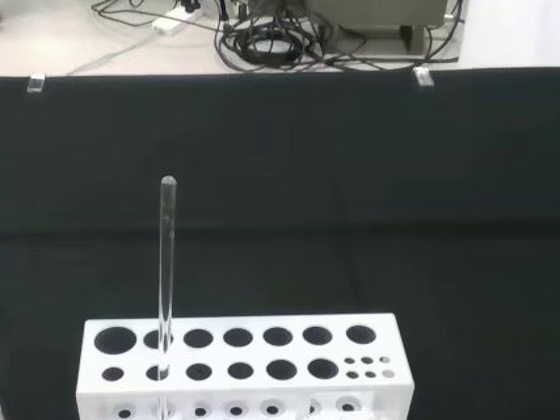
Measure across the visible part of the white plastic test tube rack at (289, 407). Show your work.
True size ≈ 22.5 cm
Edge pixels: (81, 414), (408, 405)
Size in pixels = sqrt((408 - 81)^2 + (414 - 405)^2) = 327 px
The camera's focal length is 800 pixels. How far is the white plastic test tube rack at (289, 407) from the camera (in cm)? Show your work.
Distance from the camera = focal length * true size / size in pixels = 800 * 22.5 / 327 = 55.0 cm
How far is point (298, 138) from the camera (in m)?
0.93
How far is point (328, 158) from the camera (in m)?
0.90
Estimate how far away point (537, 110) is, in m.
0.98
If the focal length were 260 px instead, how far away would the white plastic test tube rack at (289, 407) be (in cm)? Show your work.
Distance from the camera = focal length * true size / size in pixels = 260 * 22.5 / 327 = 17.9 cm
